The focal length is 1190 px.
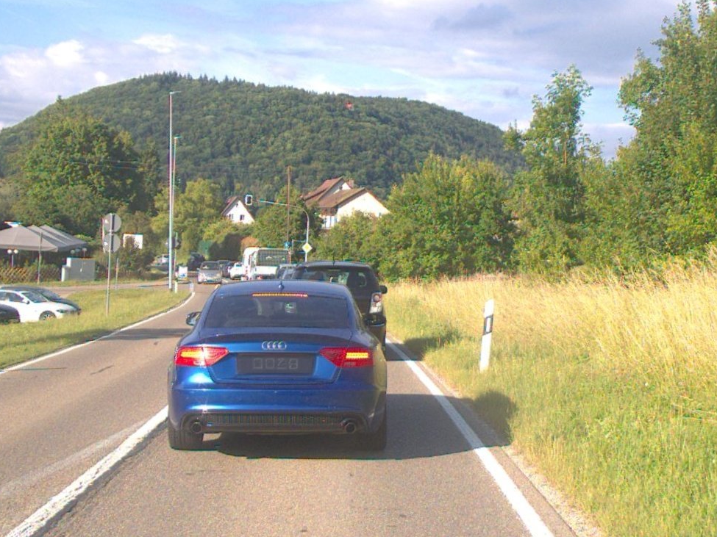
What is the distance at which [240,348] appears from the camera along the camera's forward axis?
9.11 m

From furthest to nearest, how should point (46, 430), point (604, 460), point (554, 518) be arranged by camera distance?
point (46, 430)
point (604, 460)
point (554, 518)

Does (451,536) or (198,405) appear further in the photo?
(198,405)

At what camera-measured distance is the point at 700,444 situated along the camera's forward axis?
8.87 metres

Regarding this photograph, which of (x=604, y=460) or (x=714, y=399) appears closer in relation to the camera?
(x=604, y=460)

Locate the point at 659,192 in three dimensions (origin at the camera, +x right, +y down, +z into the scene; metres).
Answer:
(6.02, -1.46, 23.59)

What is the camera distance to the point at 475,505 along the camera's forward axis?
25.3 ft

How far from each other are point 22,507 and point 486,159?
6621 centimetres

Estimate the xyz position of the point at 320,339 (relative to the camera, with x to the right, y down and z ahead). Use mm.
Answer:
(-288, 520, 9095)

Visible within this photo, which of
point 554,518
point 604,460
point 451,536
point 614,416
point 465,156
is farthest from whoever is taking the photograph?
point 465,156

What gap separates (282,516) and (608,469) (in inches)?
98.7

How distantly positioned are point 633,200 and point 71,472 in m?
17.4

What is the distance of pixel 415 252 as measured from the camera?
57.0 m

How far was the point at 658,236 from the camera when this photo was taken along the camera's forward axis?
930 inches

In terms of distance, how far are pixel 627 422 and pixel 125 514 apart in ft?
14.2

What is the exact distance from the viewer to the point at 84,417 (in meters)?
11.9

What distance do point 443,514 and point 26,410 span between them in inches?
261

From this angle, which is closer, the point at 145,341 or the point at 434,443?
the point at 434,443

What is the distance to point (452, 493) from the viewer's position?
323 inches

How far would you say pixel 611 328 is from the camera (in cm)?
1533

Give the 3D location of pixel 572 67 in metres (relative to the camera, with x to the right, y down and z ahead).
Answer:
(6.44, -5.77, 35.56)

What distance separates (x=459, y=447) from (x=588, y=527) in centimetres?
321

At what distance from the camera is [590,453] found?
29.5 ft
